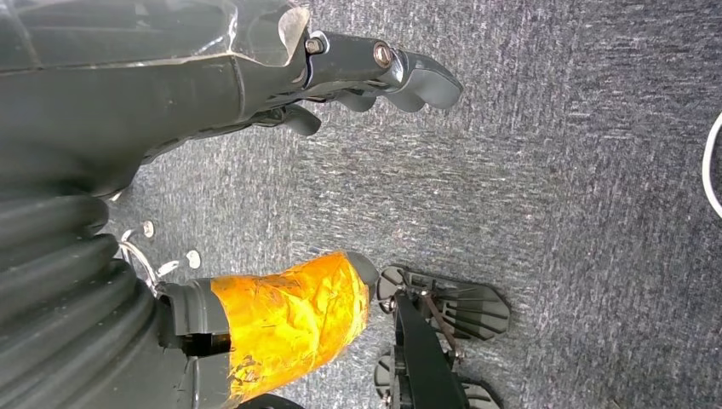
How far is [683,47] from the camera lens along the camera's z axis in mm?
501

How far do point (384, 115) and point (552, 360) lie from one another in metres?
0.535

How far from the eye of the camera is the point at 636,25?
20.54 inches

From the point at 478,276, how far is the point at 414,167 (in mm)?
234

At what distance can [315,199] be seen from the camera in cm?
81.8

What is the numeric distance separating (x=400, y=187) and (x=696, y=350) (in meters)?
0.521

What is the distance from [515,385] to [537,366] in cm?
5.7

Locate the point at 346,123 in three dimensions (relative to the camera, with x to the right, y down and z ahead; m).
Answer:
(-0.033, -0.173, 0.759)

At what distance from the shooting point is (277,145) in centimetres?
84.9

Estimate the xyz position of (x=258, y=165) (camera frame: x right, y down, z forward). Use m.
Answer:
(-0.252, -0.102, 0.884)

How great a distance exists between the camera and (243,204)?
92.1cm

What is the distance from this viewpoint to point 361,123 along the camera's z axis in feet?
2.440

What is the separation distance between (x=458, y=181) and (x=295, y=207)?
37.7 centimetres

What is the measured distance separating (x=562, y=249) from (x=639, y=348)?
0.187 meters

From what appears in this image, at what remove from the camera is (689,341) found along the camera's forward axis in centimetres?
53.7

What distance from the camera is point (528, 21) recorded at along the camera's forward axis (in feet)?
1.916

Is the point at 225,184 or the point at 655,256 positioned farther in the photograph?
the point at 225,184

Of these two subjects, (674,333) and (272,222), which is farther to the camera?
(272,222)

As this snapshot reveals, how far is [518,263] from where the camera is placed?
0.634 m

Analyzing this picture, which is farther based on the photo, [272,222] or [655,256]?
[272,222]

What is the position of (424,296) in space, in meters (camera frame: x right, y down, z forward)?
(0.114, 0.165, 0.681)
